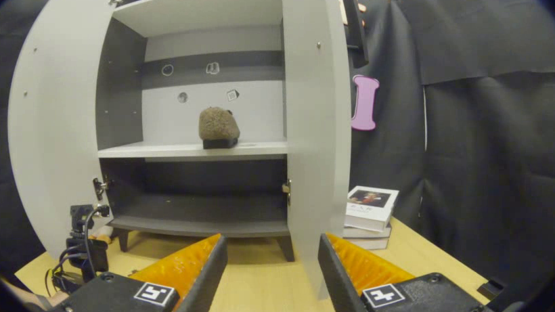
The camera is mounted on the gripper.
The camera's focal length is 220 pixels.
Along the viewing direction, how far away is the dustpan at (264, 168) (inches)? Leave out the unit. not in view
